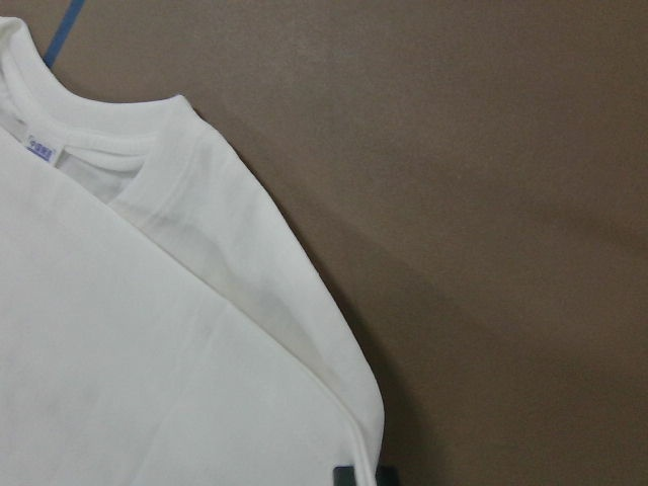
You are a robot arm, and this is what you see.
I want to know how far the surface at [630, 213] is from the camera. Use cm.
It's about 16.1 cm away.
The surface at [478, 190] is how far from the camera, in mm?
Looks like 181 mm.
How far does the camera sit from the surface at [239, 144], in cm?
Roughly 22.4 cm from the viewpoint.
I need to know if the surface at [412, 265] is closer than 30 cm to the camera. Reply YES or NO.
YES
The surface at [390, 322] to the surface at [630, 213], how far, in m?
About 0.094 m apart.
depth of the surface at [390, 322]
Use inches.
About 7.5 in.
